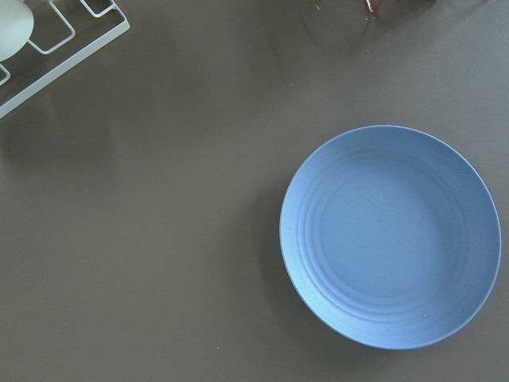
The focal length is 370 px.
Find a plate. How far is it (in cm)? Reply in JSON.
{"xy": [390, 227], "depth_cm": 39.9}
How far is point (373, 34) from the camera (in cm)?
44.5
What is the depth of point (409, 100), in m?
0.43
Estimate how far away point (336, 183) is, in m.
0.41
